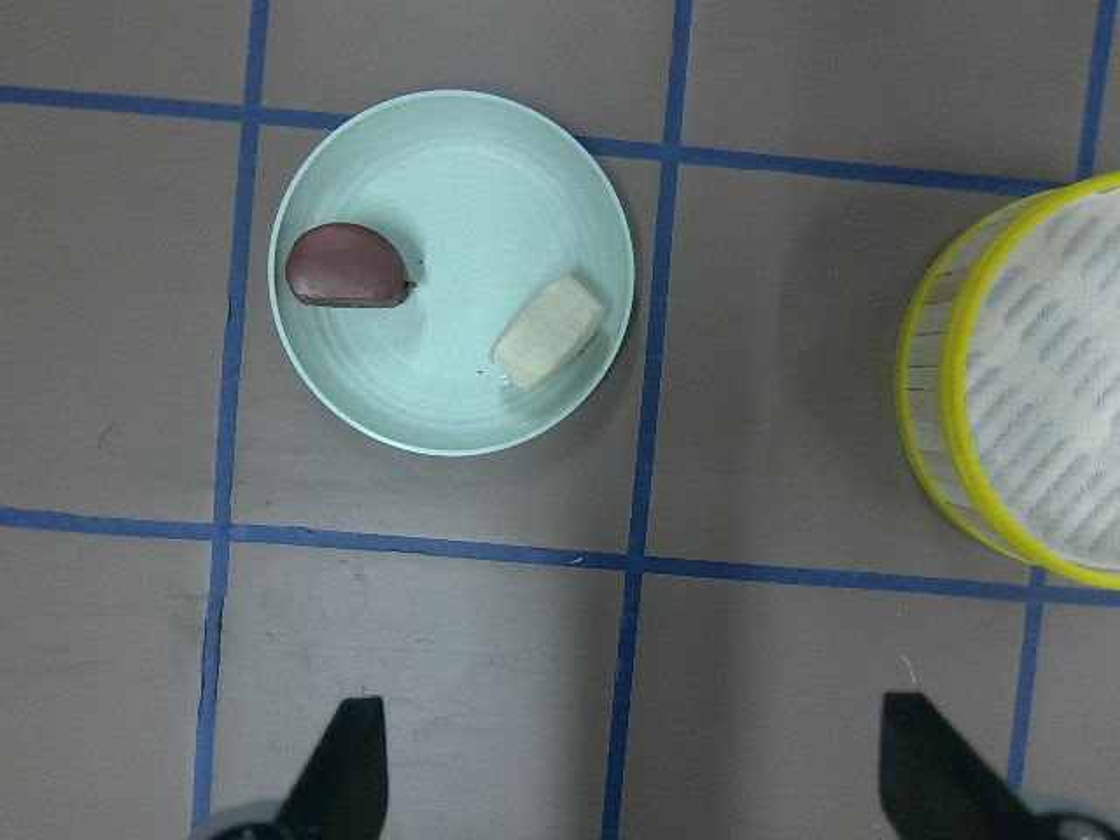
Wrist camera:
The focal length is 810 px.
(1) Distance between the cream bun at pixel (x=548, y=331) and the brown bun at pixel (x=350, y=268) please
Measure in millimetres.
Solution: 109 millimetres.
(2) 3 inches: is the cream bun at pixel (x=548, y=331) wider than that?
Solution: No.
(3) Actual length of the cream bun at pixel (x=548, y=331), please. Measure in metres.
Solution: 0.062 metres.
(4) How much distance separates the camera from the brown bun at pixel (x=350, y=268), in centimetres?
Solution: 42.7 centimetres.
